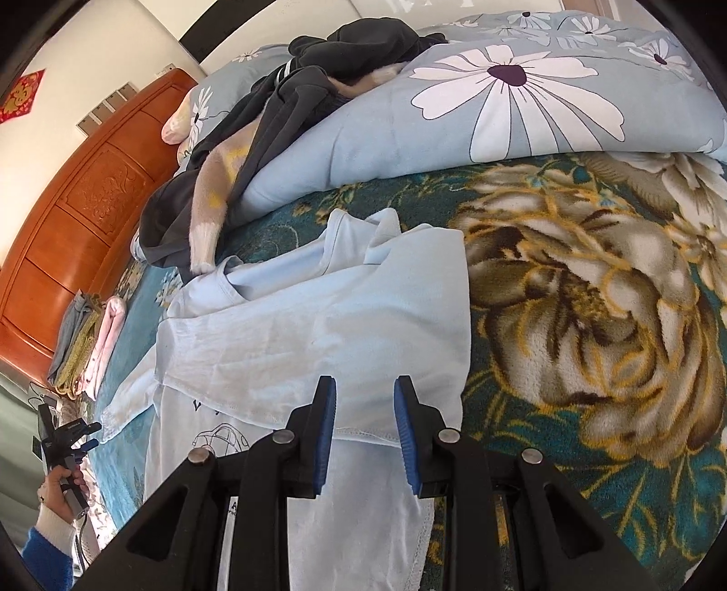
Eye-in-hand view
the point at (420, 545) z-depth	97 mm
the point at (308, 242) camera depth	265 mm
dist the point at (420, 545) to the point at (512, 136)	280 mm
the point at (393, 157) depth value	225 mm
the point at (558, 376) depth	113 mm
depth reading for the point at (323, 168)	258 mm
